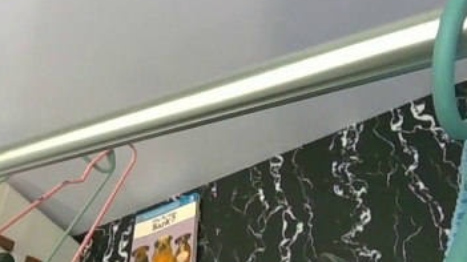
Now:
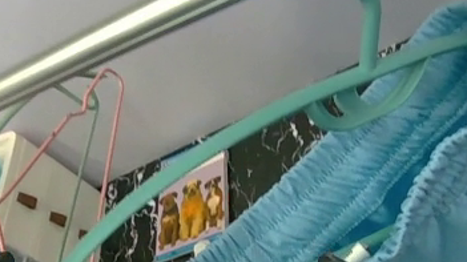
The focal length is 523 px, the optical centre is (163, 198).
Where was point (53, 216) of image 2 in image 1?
[28, 259]
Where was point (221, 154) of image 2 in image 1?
[193, 213]
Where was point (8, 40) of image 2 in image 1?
[2, 93]
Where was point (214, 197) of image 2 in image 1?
[183, 252]
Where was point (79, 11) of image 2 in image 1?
[69, 72]
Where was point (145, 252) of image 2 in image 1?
out of view
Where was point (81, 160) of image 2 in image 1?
[60, 209]
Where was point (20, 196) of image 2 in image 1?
out of view
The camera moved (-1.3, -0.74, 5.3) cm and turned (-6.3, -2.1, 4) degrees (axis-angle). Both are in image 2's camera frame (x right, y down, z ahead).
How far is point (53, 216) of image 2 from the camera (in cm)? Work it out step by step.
In image 1: (28, 259)
Lens distortion: small
Without the rotation = (28, 259) rotated by (6.3, 2.1, -4) degrees = (52, 209)
Disparity in y = 209 − 216 = -7 px, too small to triangulate
Estimated depth ≈ 96.7 cm
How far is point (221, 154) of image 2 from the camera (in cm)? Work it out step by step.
In image 1: (193, 213)
Lens distortion: small
Without the rotation = (193, 213) rotated by (6.3, 2.1, -4) degrees = (211, 153)
Disparity in x = 211 − 221 = -10 px
Pixels from centre = 211 − 163 = 48 px
Depth = (focal length × move right − pixels from centre × move ahead) ÷ disparity = (523 × (-1.3) − 48 × 5.3) ÷ (-10) = (-679.9 − 254.4) ÷ (-10) = -934.3 ÷ (-10) = 93.4 cm
